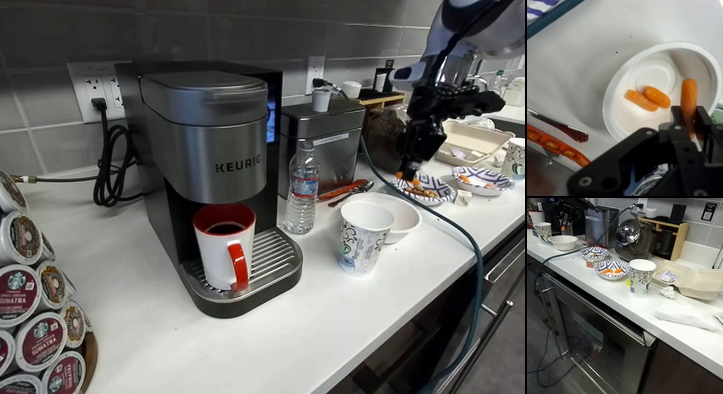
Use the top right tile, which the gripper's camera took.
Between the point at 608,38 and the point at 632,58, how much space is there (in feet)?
0.17

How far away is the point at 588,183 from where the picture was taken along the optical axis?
0.08 metres

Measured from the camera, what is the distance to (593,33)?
0.786 feet

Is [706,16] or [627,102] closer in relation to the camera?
[706,16]

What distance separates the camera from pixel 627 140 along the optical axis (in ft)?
0.37

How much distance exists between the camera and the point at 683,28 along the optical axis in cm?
25.7

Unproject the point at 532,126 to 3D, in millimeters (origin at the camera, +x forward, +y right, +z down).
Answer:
(284, -122, 38)

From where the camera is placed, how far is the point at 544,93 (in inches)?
10.55

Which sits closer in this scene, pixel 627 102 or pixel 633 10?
pixel 633 10

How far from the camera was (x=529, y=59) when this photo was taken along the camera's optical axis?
0.24 m

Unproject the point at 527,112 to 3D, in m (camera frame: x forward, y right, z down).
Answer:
(0.275, -0.124, 0.018)

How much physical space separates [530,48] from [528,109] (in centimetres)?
8.1

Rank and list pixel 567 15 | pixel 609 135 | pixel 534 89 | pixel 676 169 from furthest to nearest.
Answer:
1. pixel 609 135
2. pixel 534 89
3. pixel 567 15
4. pixel 676 169

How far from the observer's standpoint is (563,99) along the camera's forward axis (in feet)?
0.91

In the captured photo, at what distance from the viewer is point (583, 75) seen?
0.871 ft

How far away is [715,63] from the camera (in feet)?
0.77

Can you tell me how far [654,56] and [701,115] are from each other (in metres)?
0.14

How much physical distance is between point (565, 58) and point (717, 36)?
0.681 feet

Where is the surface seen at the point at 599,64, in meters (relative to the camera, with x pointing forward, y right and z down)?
(0.261, -0.032, -0.043)

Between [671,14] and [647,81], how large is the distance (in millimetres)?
94

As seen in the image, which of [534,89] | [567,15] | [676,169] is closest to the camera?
[676,169]

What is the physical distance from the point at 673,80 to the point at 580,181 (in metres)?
0.24
